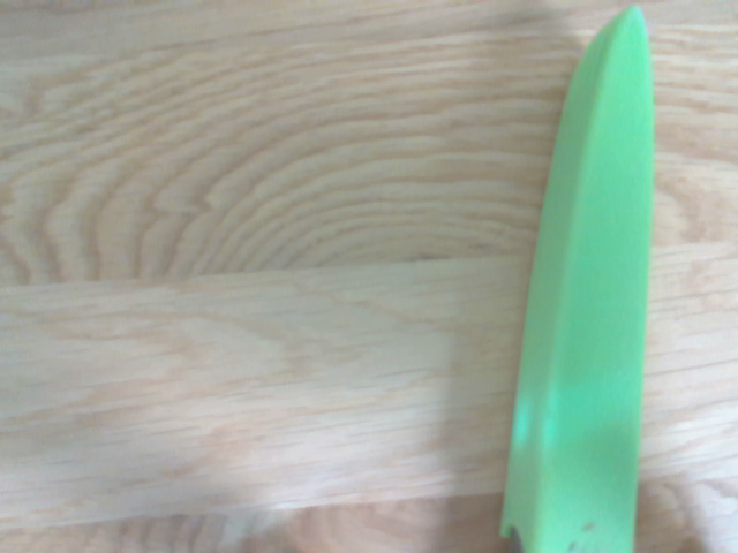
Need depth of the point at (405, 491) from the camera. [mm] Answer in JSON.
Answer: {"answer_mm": 151}
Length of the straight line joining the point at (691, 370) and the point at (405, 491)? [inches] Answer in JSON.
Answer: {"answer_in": 2.7}
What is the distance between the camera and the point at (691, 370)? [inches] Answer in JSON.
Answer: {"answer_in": 6.1}
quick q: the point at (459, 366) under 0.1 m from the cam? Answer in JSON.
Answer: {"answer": false}
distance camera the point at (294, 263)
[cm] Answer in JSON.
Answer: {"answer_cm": 15.4}
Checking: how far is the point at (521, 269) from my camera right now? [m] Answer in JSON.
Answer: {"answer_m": 0.155}
